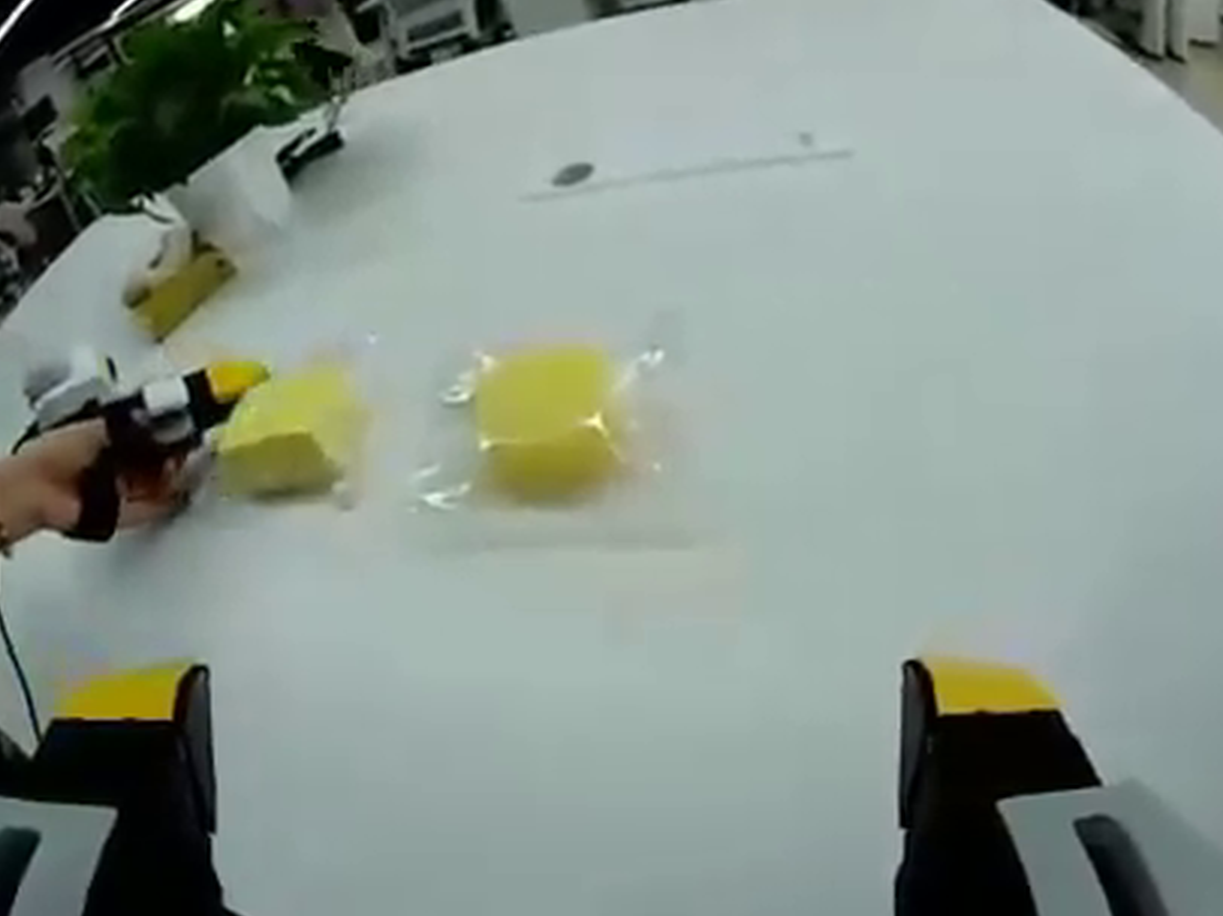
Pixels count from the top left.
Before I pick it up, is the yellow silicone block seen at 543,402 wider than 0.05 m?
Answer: yep
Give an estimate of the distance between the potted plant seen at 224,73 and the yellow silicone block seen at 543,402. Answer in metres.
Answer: around 0.60 m
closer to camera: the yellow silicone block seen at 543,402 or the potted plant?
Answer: the yellow silicone block
